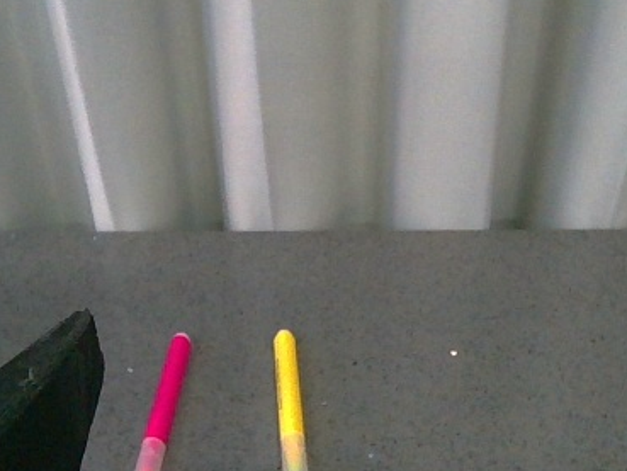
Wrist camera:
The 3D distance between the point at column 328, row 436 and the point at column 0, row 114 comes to 43.4 centimeters.
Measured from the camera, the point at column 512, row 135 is 64.4 centimeters away.
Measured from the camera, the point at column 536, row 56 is 60.7 centimeters away.
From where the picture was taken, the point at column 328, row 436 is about 44.8 centimeters away.
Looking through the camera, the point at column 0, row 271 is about 61.1 centimeters away.
